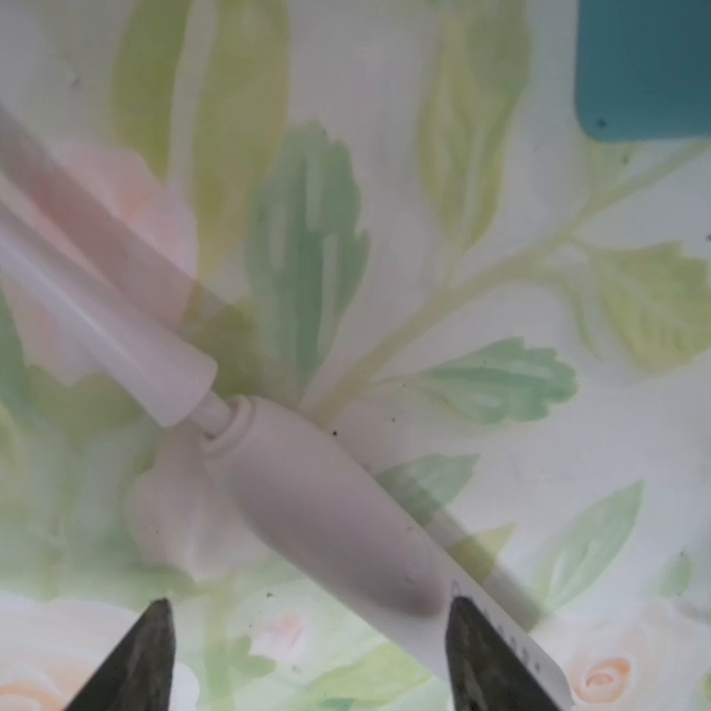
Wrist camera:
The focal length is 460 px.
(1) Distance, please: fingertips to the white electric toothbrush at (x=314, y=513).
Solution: Estimated at 2.7 centimetres.
